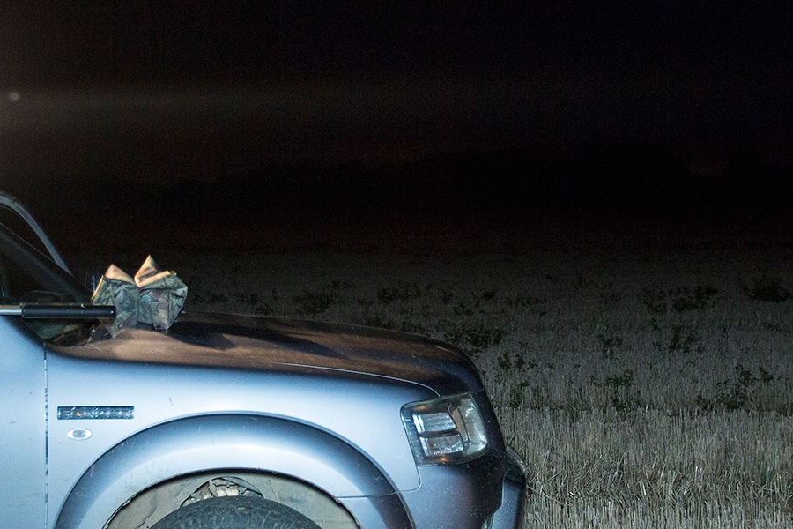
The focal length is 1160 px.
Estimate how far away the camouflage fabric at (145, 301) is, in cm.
386.3
